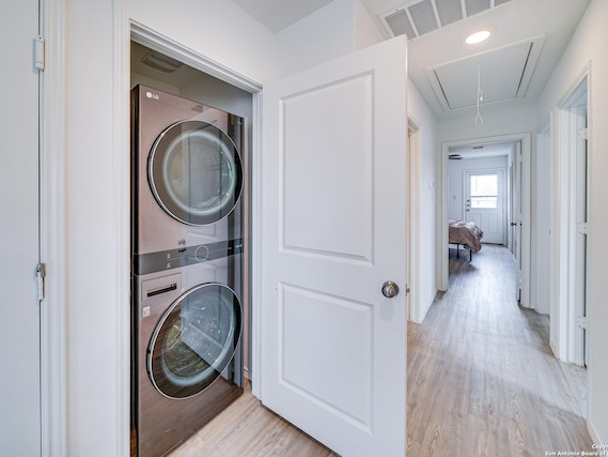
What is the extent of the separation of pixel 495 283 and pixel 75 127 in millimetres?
5275

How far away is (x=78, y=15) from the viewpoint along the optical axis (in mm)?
886

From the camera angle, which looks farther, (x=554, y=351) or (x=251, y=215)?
(x=554, y=351)

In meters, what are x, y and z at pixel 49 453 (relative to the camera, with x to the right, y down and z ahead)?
(-0.86, 0.76, 0.85)

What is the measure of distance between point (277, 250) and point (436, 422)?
137cm

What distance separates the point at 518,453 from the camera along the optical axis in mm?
1367

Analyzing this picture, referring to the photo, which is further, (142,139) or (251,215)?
(251,215)

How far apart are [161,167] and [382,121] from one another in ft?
3.33

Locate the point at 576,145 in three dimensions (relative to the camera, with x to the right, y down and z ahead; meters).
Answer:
(2.10, -0.64, 2.09)

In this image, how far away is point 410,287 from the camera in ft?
9.18

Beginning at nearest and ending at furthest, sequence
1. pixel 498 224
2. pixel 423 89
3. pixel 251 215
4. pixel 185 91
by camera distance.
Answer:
pixel 251 215
pixel 185 91
pixel 423 89
pixel 498 224

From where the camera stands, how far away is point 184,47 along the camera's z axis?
1.18 metres

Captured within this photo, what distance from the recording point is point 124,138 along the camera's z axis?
100cm

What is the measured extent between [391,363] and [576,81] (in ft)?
7.25

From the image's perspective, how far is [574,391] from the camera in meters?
1.83

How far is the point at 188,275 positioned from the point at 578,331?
291 cm

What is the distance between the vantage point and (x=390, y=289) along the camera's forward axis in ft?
3.61

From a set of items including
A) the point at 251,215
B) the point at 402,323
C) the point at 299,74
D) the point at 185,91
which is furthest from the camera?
the point at 185,91

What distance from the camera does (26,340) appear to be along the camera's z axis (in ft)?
2.66

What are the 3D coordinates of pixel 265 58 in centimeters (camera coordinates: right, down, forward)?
(-24, -105, 161)

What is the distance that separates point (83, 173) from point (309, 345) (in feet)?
4.12

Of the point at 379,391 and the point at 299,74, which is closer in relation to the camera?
the point at 379,391

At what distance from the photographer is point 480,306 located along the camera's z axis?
131 inches
